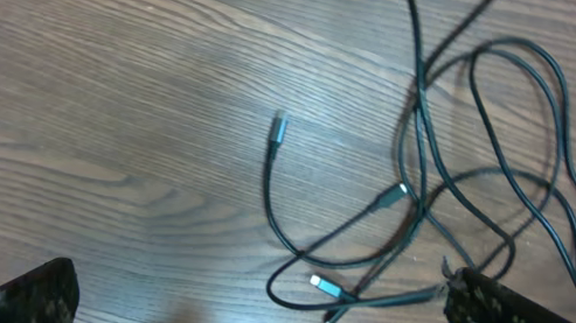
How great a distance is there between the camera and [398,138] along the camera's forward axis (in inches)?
13.45

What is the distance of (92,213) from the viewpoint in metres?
0.31

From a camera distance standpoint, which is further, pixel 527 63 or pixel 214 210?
pixel 527 63

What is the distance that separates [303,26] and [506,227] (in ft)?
0.87

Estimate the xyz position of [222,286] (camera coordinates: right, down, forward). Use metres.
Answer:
(-0.058, 0.109, 0.334)

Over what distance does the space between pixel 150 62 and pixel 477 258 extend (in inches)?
13.48

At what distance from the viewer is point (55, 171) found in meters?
0.30

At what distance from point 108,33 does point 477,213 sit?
36.1cm

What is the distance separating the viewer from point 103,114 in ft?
1.00

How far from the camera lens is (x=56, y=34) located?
0.29 m

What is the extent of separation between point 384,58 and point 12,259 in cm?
36.1

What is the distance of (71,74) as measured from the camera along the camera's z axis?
299 millimetres

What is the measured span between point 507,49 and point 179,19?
0.958 ft

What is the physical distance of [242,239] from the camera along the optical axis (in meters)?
0.33

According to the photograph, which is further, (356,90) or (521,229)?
(521,229)

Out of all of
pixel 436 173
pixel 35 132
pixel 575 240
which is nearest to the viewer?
pixel 35 132

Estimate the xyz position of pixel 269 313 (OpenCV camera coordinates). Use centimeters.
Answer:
(-1.7, 13.5, 34.2)

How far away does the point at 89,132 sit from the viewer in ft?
1.00

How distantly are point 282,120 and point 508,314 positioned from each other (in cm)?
25.9

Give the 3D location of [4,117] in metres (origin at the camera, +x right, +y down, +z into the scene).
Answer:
(-0.232, -0.036, 0.295)

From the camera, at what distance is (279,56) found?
0.32 meters

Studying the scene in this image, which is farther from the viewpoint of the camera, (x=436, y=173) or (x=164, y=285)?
(x=436, y=173)

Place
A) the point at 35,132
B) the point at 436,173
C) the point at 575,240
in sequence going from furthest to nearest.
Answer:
the point at 575,240 → the point at 436,173 → the point at 35,132
